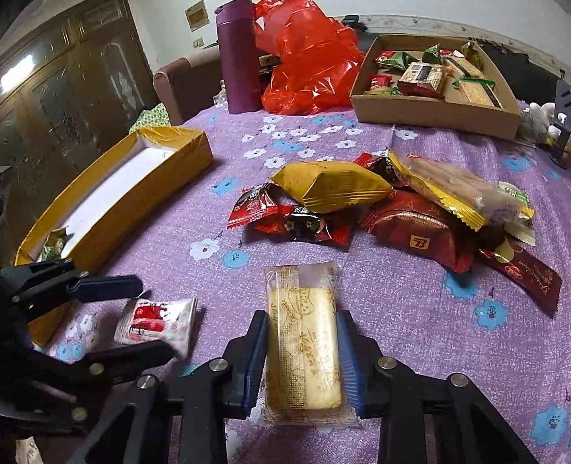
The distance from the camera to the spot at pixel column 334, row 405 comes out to eighty-five millimetres.
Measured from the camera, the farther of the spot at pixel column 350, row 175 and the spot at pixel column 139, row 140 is the spot at pixel column 139, row 140.
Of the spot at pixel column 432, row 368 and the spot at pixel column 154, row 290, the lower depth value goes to the spot at pixel column 432, row 368.
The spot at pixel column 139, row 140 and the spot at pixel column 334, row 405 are four hundred seventy-one millimetres apart.
